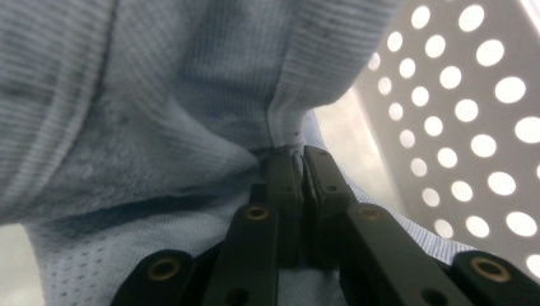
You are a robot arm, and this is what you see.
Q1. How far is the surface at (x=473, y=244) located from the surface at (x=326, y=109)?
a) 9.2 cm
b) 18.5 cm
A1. a

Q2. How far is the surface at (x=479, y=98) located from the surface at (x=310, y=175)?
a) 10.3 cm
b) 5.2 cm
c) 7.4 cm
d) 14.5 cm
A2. c

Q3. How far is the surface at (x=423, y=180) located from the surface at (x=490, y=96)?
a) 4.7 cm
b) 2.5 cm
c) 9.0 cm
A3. a

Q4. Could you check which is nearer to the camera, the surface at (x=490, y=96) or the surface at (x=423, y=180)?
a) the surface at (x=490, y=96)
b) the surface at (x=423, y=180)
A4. a

